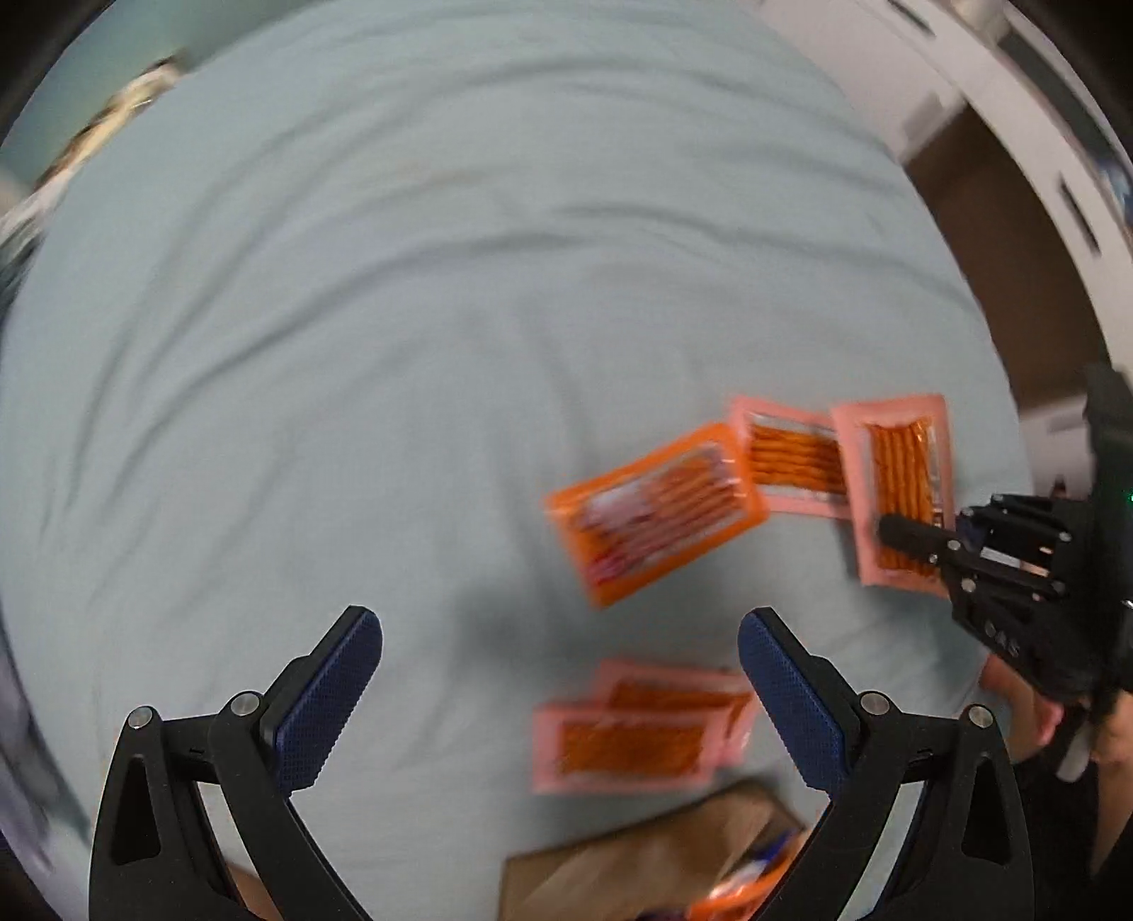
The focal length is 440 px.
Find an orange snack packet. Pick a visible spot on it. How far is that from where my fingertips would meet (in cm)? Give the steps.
Where the fingertips would meet: pixel (562, 598), depth ≈ 13.1 cm
Orange snack packet: pixel (643, 519), depth ≈ 21.3 cm
Ahead = object depth − fingertip depth = 21.3 − 13.1 = 8.2 cm
Right of the fingertips ≈ 3.9 cm
Down from the fingertips ≈ -1.7 cm
Distance = √(ahead² + right² + down²) = √(8.2² + 3.9² + (-1.7)²) = 9.2 cm
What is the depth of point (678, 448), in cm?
21.7
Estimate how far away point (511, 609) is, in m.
0.200
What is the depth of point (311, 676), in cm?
7.4
